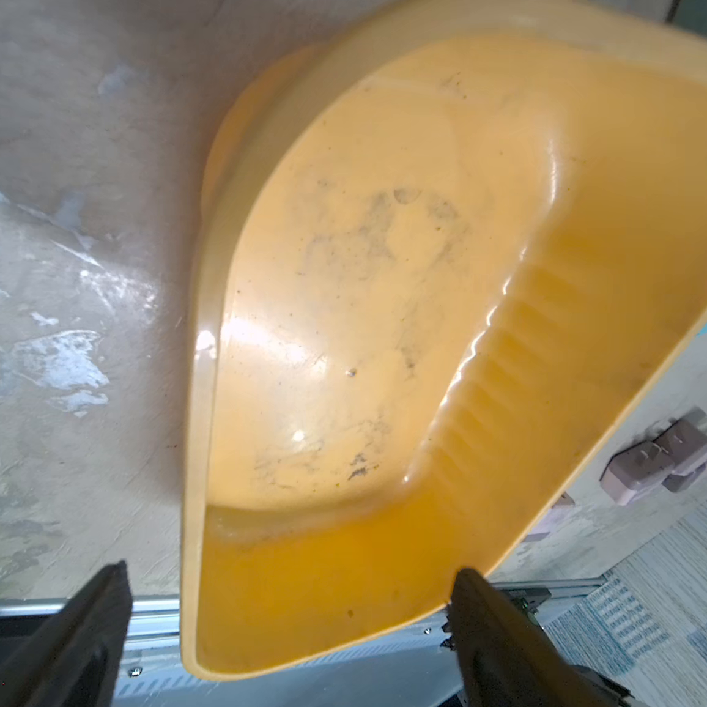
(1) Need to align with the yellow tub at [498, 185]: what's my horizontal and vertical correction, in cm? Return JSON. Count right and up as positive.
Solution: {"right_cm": 7.4, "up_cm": 7.3}
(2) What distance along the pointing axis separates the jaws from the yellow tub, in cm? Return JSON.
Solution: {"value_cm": 10.0}
